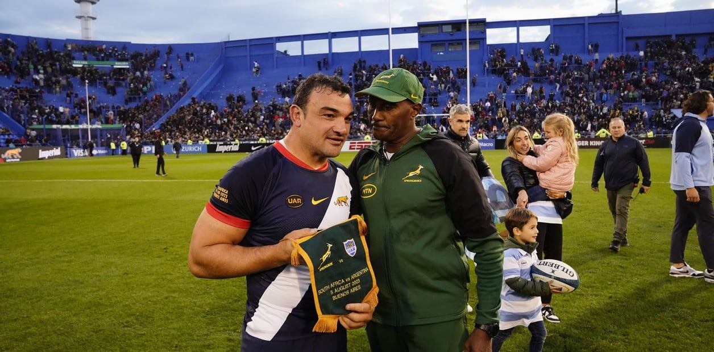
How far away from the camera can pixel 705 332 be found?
4605 millimetres

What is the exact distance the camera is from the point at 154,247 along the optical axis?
8367 mm

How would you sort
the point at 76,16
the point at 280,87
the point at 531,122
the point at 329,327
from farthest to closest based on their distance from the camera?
the point at 76,16, the point at 280,87, the point at 531,122, the point at 329,327

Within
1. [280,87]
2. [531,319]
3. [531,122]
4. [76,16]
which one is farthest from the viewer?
[76,16]

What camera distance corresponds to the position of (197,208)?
12.4m

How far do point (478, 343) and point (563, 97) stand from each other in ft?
153

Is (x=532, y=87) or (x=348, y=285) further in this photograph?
(x=532, y=87)

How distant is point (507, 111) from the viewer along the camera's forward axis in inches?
1713

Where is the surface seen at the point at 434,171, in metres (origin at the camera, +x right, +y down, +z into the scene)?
(0.43, -0.03, 2.51)

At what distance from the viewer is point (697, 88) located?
3975cm

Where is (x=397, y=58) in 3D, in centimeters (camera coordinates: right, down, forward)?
(486, -1411, 5475)

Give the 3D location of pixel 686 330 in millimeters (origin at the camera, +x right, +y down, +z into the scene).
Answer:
(3360, 1580, 4668)

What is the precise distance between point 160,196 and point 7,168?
18.3m

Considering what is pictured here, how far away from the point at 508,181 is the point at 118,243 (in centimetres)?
732

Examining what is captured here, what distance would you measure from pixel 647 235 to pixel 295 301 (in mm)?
8675

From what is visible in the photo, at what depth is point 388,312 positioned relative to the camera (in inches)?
102

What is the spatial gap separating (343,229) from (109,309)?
4629 millimetres

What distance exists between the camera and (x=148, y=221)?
1073 centimetres

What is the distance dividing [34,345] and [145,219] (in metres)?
6.74

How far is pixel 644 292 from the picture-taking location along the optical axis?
5762mm

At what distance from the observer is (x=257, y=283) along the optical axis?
2330mm

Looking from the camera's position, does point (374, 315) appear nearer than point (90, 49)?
Yes

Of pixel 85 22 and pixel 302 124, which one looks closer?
pixel 302 124
